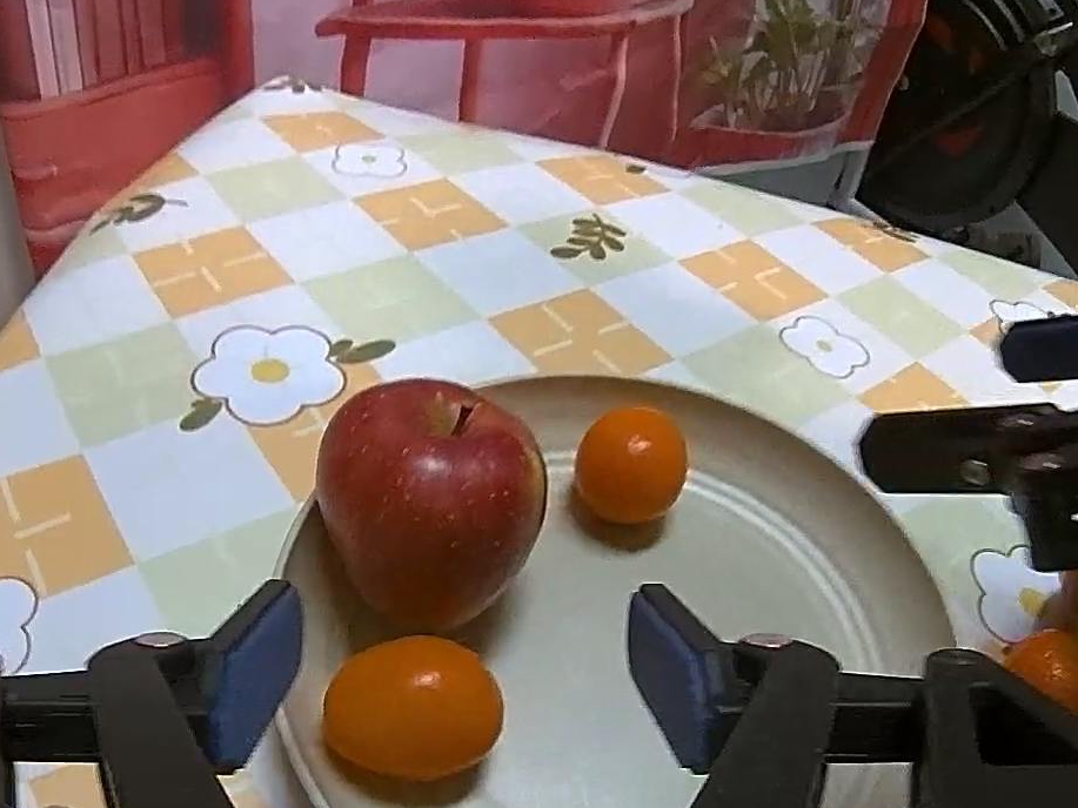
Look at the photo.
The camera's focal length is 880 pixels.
[request] I'm curious how wide the red apple at (x=429, y=477) is. No need to be exact.
[reply] About 0.06 m, judging by the image.
[request] Tell me which of the beige plate and the red apple at (x=429, y=477) is more distant from the lens.
[reply] It's the beige plate.
[request] i need the depth for the exercise bike
No need to be exact.
[reply] Approximately 1.21 m.
